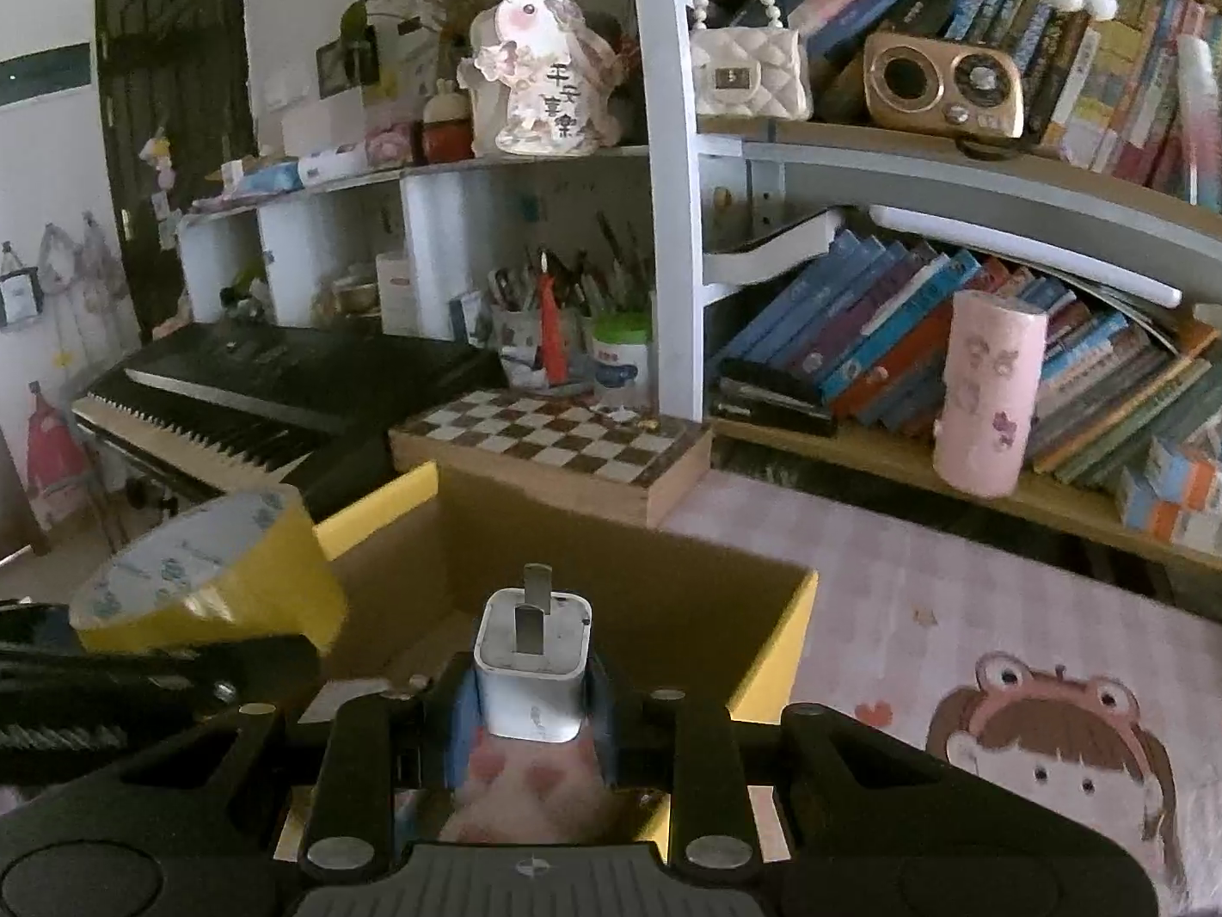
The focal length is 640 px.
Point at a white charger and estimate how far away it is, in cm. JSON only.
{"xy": [535, 634], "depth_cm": 11.9}
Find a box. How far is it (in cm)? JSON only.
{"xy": [420, 552], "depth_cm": 39.9}
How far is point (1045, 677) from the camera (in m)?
0.318
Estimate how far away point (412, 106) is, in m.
0.730
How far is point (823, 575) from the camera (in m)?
0.444
